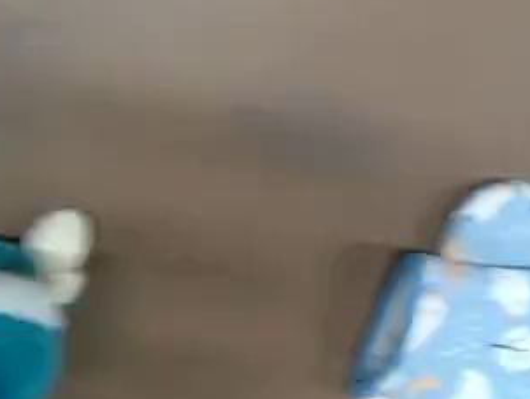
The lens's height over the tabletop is 47 cm.
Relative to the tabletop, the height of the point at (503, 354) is 4 cm.
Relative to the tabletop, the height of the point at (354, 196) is 0 cm.
